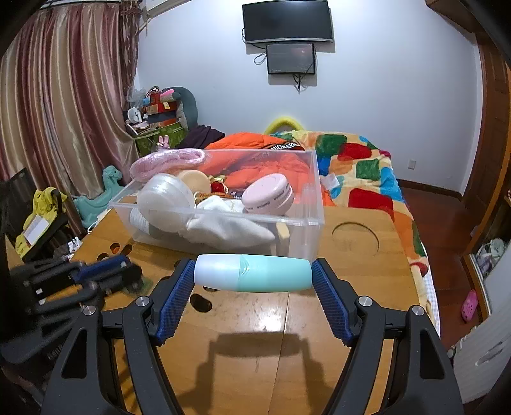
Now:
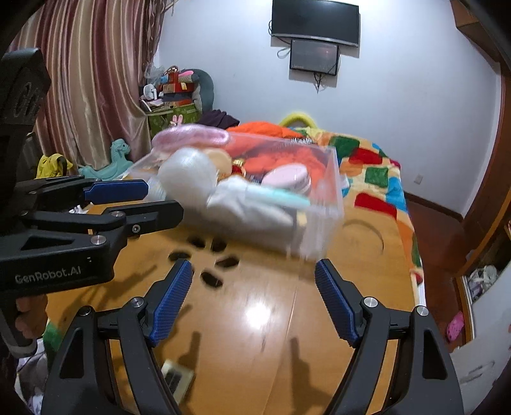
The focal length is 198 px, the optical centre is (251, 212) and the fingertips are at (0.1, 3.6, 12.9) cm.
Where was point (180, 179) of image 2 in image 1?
[158, 206]
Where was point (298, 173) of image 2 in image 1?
[276, 184]
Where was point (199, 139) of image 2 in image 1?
[173, 163]
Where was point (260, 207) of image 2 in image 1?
[240, 224]
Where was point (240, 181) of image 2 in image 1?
[218, 200]
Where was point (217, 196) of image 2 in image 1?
[196, 218]
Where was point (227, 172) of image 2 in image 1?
[207, 192]
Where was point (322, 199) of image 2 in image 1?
[306, 206]
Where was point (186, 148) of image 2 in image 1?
[160, 175]
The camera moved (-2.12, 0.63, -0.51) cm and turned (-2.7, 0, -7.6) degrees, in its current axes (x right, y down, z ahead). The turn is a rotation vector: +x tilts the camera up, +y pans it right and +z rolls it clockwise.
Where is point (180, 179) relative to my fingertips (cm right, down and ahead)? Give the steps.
Match in image 1: (158, 206)
Lens distortion: too large to triangulate
Depth by eye ~ 19.4 cm
Right of the camera ~ -7.3 cm
Down from the camera ~ -3.4 cm
From the fingertips = (right, down, depth) - fingertips = (-7.3, -3.4, 19.4) - (0.1, 3.6, 12.9) = (-7.4, -7.0, 6.5) cm
Would closing now pinch that exact spot? no
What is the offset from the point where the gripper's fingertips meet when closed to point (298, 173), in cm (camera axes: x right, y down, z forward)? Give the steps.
Match in image 1: (276, 184)
Lens distortion: small
With the camera's turn undone = (276, 184) rotated by (2.7, 0, 7.6) degrees = (280, 178)
Parallax in x = 280 - 298 = -18 px
Pixels from centre = 280 - 251 = 29 px
Depth = (focal length * move right - pixels from centre * move ahead) / parallax = (198 * (-2.12) - 29 * (-0.51)) / (-18) = (-419.76 - (-14.79)) / (-18) = -404.97 / (-18) = 22.5 cm
Right of the camera ~ 5.5 cm
Down from the camera ~ -4.5 cm
From the fingertips = (right, down, depth) - fingertips = (5.5, -4.5, 22.5) - (0.1, 3.6, 12.9) = (5.4, -8.1, 9.6) cm
Would closing now pinch that exact spot? no
